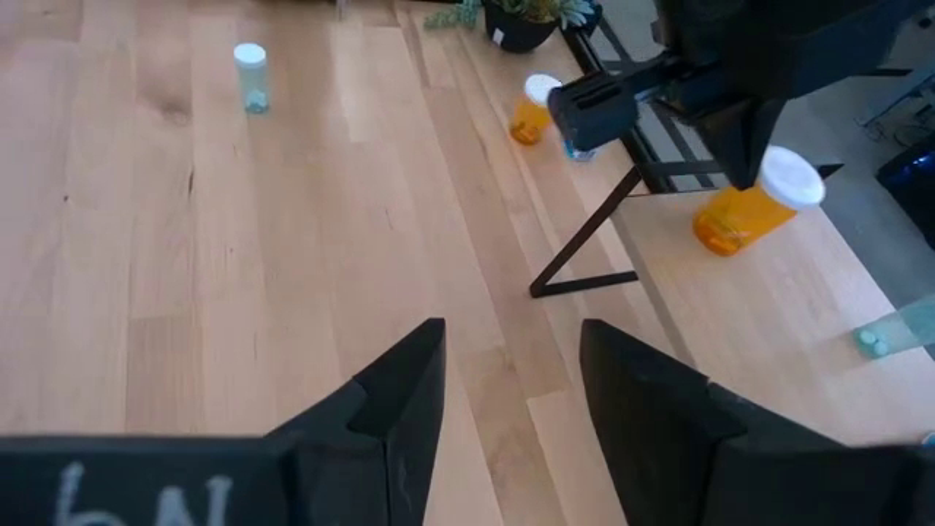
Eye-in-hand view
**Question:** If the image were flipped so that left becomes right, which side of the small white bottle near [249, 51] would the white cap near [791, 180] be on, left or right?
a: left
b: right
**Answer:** a

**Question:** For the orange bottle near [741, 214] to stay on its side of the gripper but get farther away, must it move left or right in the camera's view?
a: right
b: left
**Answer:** a

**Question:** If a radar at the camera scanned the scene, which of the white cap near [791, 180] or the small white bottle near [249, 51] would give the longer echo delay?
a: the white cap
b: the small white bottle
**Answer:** b

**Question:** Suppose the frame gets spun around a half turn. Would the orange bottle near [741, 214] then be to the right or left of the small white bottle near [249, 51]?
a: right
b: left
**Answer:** b

